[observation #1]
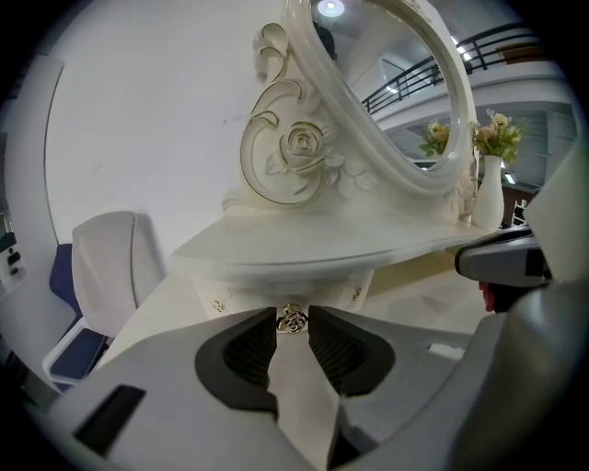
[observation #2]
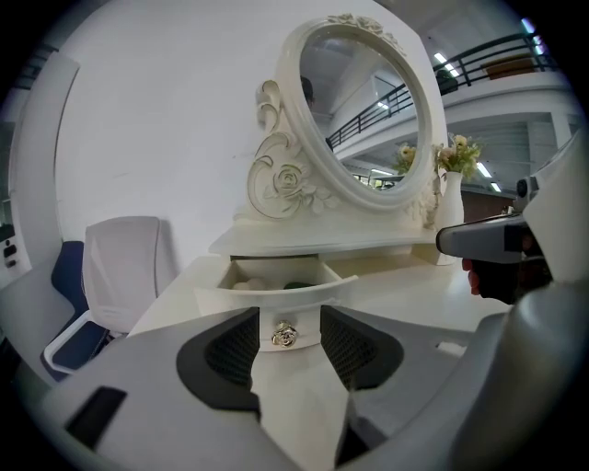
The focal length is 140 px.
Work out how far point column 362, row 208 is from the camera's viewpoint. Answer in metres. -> Estimated at 0.323 m.
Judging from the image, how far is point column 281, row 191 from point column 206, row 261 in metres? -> About 0.251 m.
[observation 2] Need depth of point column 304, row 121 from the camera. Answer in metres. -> I'd estimate 0.235 m.
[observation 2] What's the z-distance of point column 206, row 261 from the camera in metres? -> 0.309 m.
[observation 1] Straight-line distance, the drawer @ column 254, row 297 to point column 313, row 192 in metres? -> Somewhere around 0.155 m.
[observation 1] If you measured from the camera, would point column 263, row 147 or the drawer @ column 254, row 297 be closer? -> That would be the drawer @ column 254, row 297.
